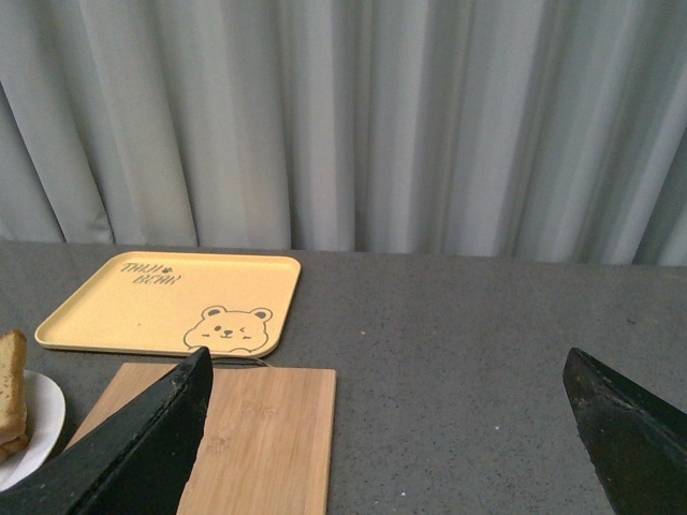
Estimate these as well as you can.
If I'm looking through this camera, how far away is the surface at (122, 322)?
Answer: approx. 0.560m
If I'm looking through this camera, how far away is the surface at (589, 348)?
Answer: approx. 0.517m
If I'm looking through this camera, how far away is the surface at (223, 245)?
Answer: approx. 0.746m
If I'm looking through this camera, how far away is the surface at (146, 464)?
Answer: approx. 0.073m
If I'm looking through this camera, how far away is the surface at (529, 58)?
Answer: approx. 0.561m
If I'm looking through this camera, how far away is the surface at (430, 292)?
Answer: approx. 0.623m
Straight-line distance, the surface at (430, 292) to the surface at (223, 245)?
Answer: approx. 0.365m
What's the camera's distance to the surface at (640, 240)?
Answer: approx. 0.697m
